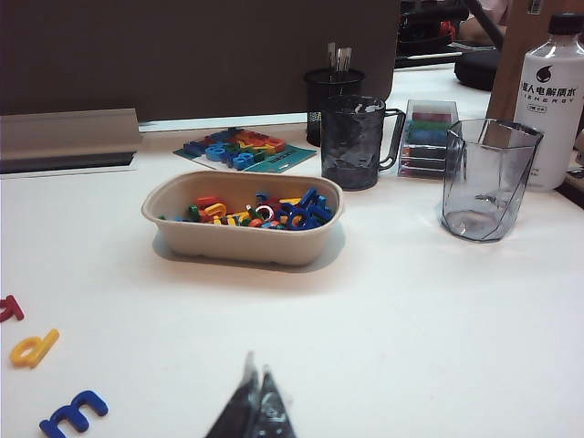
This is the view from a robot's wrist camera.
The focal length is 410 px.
Q1. Along the viewing direction, how far away is the white container at pixel (285, 246)? In cm, please. Answer in JSON.
A1. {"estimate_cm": 35.7}

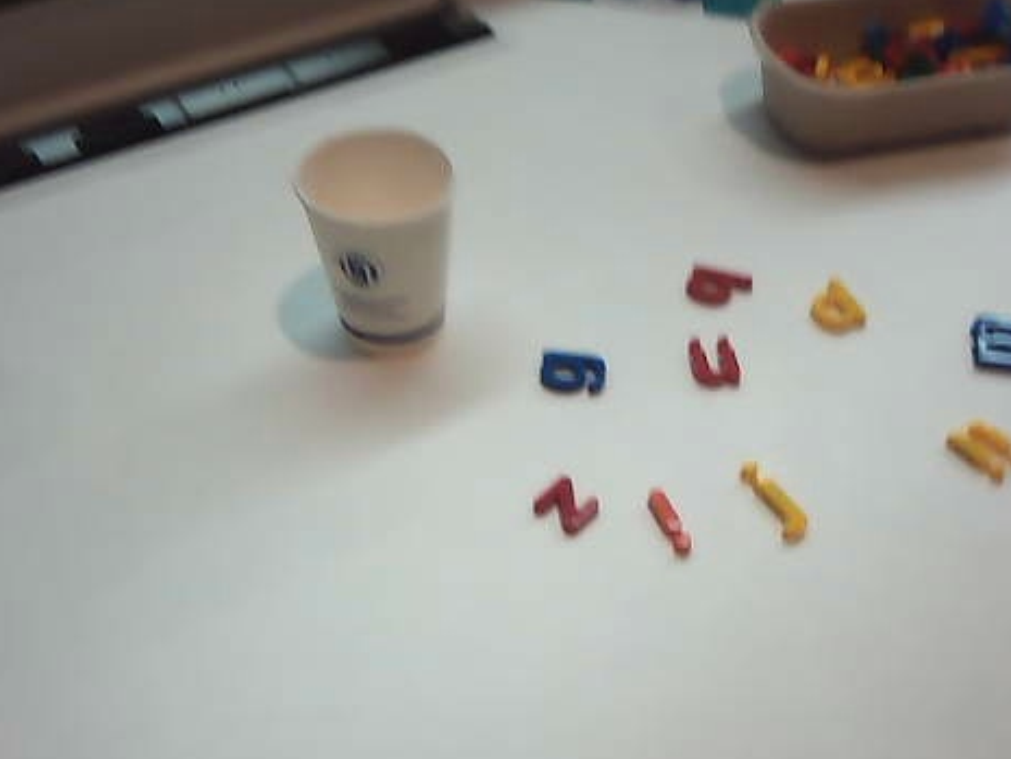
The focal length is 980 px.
Q2. Along the viewing direction, how far away is the paper cup at pixel (375, 185)? In cm, please. Answer in JSON.
A2. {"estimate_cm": 47.5}

